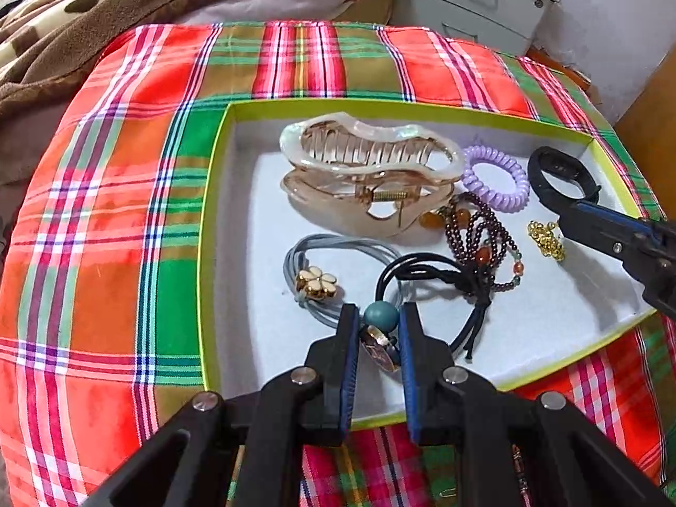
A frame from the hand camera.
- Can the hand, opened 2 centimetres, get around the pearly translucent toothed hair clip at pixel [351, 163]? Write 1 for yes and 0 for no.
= 0
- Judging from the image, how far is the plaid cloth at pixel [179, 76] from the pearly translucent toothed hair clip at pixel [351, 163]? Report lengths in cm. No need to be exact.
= 17
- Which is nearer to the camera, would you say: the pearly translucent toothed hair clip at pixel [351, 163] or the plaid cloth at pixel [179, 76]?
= pearly translucent toothed hair clip
